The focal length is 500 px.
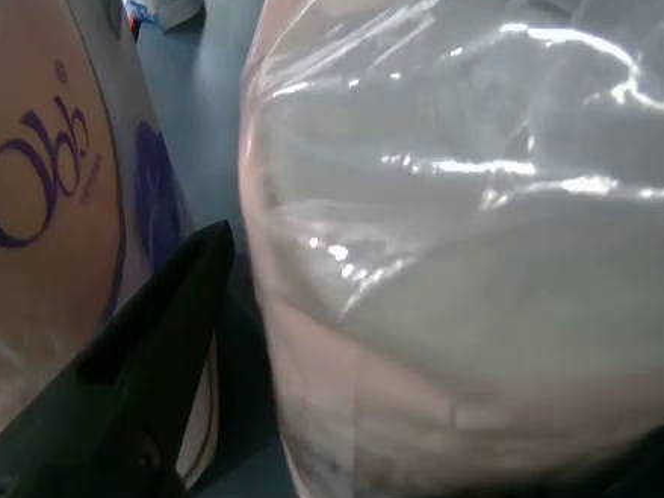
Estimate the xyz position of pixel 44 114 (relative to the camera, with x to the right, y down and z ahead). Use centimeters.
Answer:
(-6.3, -3.0, 11.9)

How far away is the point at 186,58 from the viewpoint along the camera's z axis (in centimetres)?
46.9

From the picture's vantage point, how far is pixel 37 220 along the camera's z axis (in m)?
0.117

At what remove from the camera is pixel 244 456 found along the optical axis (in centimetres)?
20.4

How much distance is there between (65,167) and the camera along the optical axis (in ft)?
0.409

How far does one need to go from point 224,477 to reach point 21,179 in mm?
138

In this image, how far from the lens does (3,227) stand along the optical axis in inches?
4.31

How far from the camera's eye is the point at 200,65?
1.512 ft

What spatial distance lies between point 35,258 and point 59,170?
0.070ft

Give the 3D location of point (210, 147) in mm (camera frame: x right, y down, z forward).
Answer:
(-88, -74, 379)

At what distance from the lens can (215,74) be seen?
0.449m

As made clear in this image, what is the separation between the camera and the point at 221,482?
200 mm

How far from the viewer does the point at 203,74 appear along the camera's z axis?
449mm

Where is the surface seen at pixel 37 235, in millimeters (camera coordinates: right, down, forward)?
(-64, -3, 117)

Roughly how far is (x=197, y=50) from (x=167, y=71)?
4.4 centimetres
